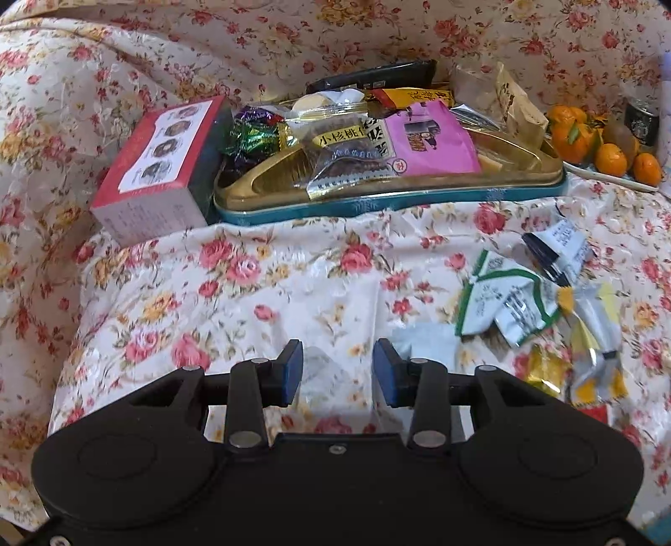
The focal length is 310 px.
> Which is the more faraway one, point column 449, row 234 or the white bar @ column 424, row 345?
Point column 449, row 234.
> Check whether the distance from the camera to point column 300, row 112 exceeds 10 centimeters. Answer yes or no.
Yes.
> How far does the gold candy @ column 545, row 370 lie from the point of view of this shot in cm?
12.8 centimeters.
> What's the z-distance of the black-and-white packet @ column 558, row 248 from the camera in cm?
16.5 centimeters.
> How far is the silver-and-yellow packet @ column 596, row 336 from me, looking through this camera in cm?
13.3 centimeters.
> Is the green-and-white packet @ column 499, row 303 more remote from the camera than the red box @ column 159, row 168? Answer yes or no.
No.
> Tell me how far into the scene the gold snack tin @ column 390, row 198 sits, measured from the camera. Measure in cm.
20.4 centimeters.
